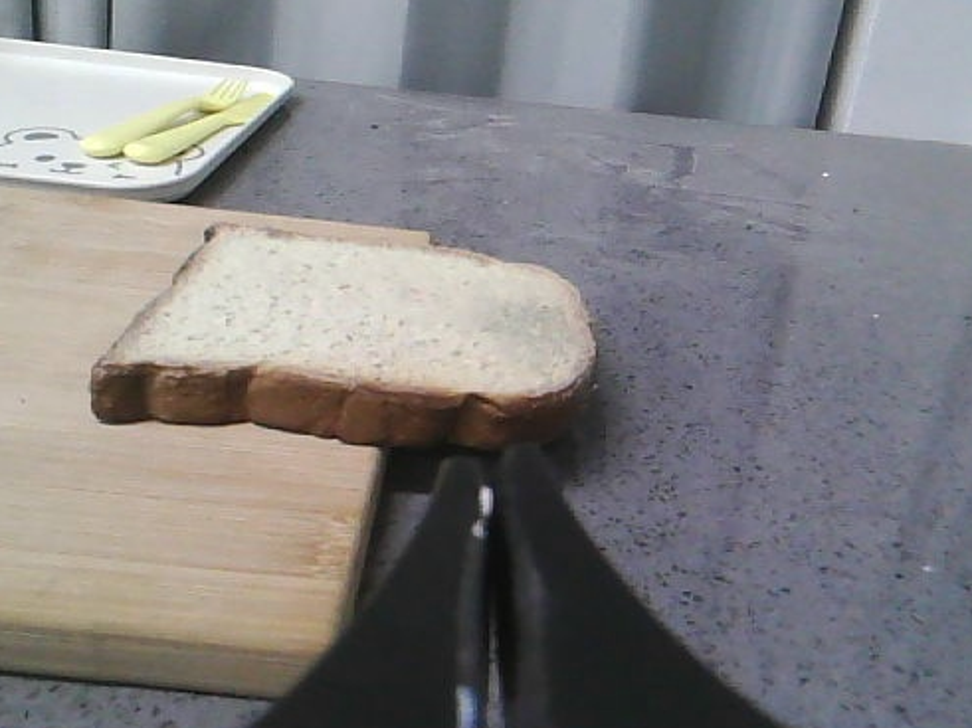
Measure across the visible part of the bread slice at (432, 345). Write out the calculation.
True size ~ 13.6 cm
Opposite edges: (134, 320), (593, 360)
Size in pixels = sqrt((593 - 134)**2 + (360 - 320)**2) = 461 px
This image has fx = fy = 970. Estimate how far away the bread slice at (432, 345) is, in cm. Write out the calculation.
Depth = focal length * true size / size in pixels = 970 * 13.6 / 461 = 28.6 cm
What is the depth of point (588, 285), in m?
0.43
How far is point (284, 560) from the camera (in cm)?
22.2
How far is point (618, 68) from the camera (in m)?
0.75
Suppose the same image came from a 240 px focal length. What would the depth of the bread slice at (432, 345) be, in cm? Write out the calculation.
Depth = focal length * true size / size in pixels = 240 * 13.6 / 461 = 7.1 cm
